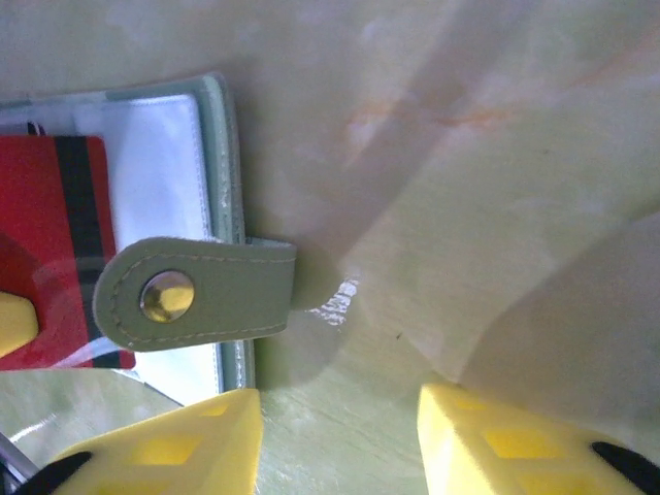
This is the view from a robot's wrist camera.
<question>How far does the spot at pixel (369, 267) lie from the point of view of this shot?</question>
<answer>9.6 centimetres</answer>
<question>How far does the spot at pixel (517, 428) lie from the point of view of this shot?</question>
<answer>7.0 centimetres</answer>
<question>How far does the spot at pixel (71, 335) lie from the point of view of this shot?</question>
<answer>14.6 centimetres</answer>
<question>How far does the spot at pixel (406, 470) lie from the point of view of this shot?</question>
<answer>10.3 centimetres</answer>
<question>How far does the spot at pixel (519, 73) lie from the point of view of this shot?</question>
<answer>7.2 centimetres</answer>
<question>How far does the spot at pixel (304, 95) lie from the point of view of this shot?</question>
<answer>9.4 centimetres</answer>
